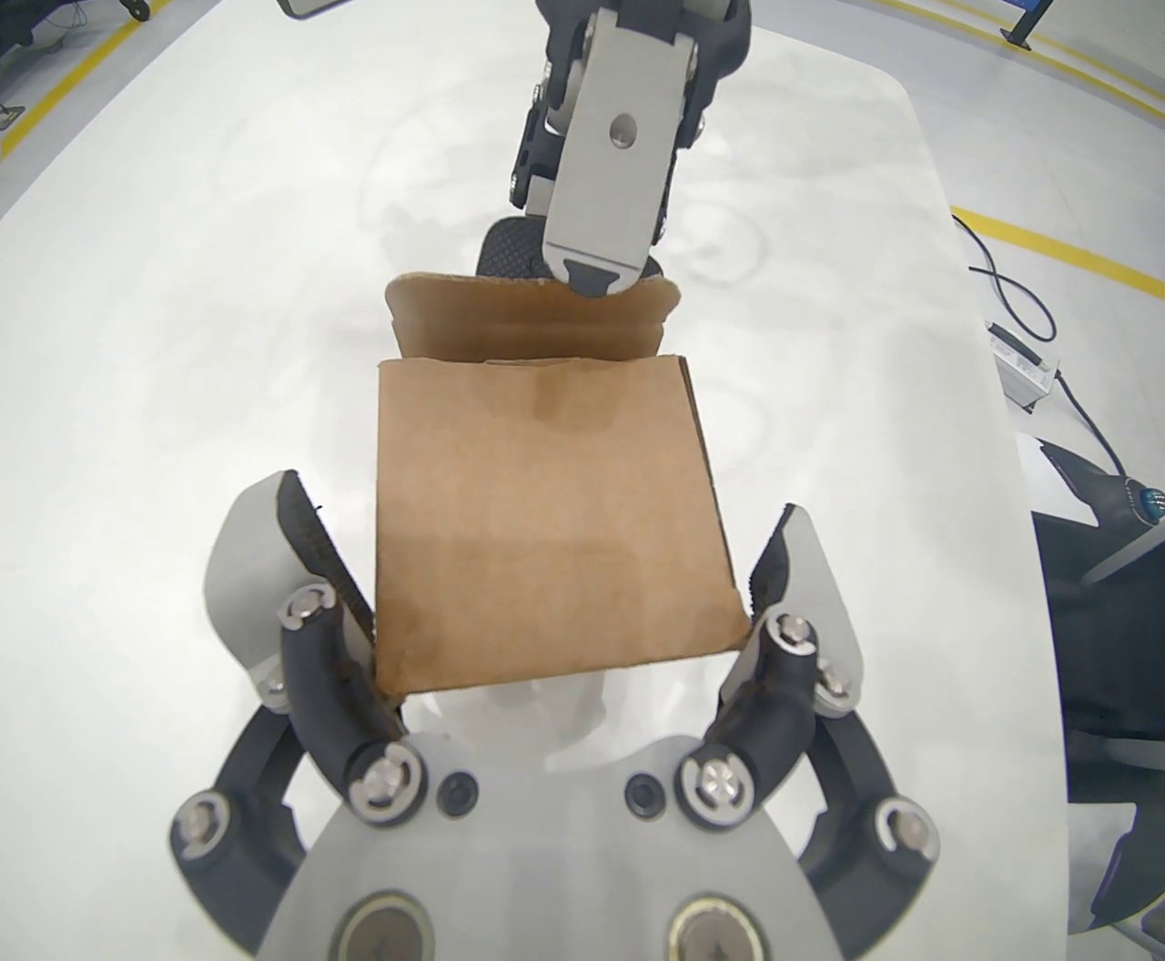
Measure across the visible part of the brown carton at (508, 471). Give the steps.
Real size ~ 8.2 cm
Opposite edges: (377, 488), (702, 447)
Size in pixels = sqrt((702 - 377)**2 + (488 - 447)**2) = 328 px
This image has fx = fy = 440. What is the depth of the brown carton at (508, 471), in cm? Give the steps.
Depth = focal length * real size / size in pixels = 440 * 8.2 / 328 = 11.0 cm
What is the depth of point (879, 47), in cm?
159.1
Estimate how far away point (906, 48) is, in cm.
162.1
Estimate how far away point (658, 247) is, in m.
0.249
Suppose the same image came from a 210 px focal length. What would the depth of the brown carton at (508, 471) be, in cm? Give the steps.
Depth = focal length * real size / size in pixels = 210 * 8.2 / 328 = 5.2 cm
